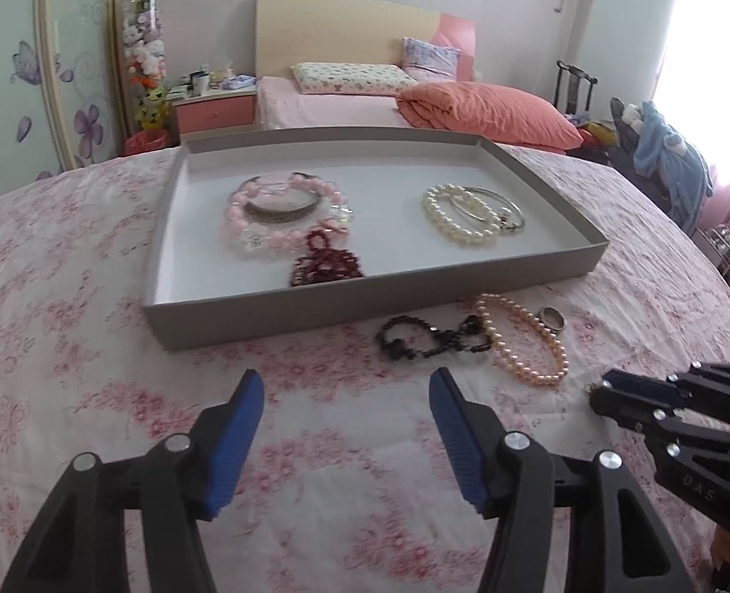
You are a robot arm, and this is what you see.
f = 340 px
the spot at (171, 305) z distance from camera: 13.3 centimeters.
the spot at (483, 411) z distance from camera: 8.7 centimeters.
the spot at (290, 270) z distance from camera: 20.6 centimeters.
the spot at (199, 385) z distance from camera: 14.7 centimeters.
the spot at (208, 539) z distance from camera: 9.9 centimeters.
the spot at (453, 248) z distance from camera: 24.5 centimeters.
